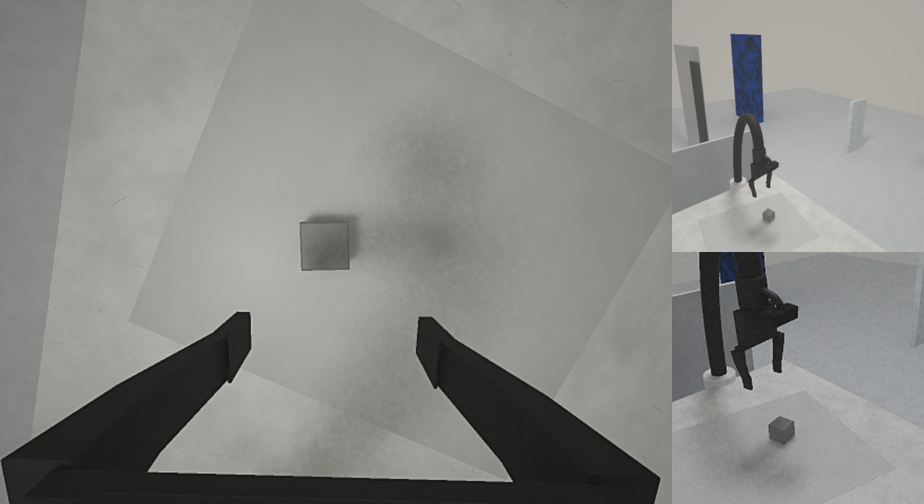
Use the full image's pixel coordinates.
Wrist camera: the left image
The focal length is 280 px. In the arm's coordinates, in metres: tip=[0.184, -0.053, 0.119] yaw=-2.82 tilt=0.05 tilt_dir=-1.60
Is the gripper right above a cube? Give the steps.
Cube: pixel (325, 245)
Spot straight below the gripper: (333, 275)
Gap right in the picture ≈ -0.007 m
Gap up in the picture ≈ 0.032 m
Picture right, in the arm's axes = (cos(yaw), sin(yaw)) = (cos(-2.82), sin(-2.82)) = (-0.949, -0.316)
Picture up, in the arm's axes = (-sin(yaw), cos(yaw)) = (0.316, -0.949)
Move = gap right × picture right + gap up × picture up = -0.007 × (-0.949, -0.316) + 0.032 × (0.316, -0.949) = (0.017, -0.028) m
Target = tip + move = (0.184, -0.053) + (0.017, -0.028) = (0.201, -0.081) m
Distance to move = √(0.017² + (-0.028)²) = 0.033 m
Lined up (within 0.02 m)? 0.033 ≥ 0.02, so no
